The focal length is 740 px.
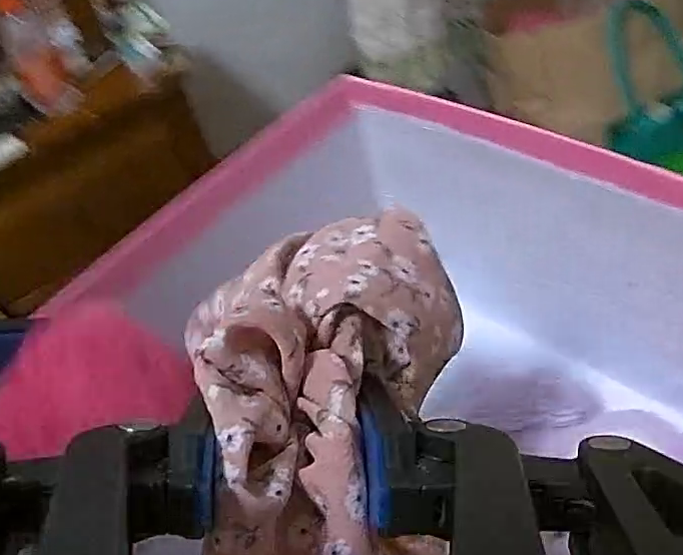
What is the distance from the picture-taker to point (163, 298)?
0.256 m

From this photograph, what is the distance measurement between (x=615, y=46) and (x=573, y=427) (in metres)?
0.747

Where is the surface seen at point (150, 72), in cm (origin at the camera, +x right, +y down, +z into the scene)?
(-24.8, -26.6, 92.9)

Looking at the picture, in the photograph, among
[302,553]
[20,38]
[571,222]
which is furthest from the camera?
[20,38]

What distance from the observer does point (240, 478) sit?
11.4 cm

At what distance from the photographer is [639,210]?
0.703ft

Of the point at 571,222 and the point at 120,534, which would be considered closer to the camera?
the point at 120,534

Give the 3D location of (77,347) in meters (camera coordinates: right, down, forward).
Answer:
(-0.060, 0.016, 0.163)

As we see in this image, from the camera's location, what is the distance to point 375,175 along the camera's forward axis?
30.9 centimetres

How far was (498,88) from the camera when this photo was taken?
3.230ft

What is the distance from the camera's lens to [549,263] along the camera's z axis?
0.263 metres

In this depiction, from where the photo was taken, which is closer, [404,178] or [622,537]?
[622,537]

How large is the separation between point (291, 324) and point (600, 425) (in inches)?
5.82

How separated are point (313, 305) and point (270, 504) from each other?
0.039 m

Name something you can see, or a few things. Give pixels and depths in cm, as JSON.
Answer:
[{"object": "pink floral fabric scrunchie", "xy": [328, 327], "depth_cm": 13.5}, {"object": "wooden nightstand", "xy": [58, 186], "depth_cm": 93.7}]

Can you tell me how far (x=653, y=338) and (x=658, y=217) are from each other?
0.054 m

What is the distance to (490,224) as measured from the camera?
0.275m

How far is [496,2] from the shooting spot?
40.56 inches
